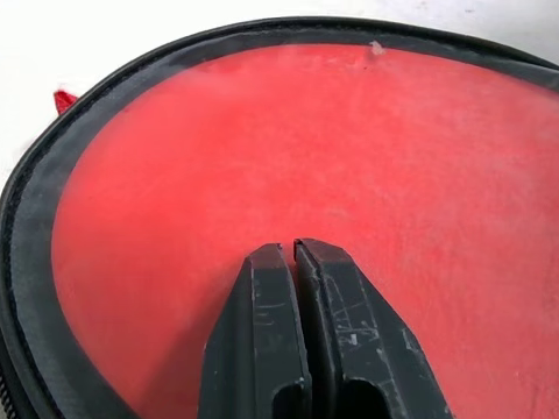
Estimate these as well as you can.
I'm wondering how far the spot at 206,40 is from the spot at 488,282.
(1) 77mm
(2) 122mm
2
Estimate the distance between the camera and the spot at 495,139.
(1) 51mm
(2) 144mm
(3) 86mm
2
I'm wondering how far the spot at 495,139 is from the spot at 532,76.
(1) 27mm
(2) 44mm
2
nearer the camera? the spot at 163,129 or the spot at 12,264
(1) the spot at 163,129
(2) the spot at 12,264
2
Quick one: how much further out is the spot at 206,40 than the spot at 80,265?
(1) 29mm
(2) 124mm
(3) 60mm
3
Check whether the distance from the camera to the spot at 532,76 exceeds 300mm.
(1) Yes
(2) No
2
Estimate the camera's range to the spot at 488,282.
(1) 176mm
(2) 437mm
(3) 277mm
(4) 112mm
4
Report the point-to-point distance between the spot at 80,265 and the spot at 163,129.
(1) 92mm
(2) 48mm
2
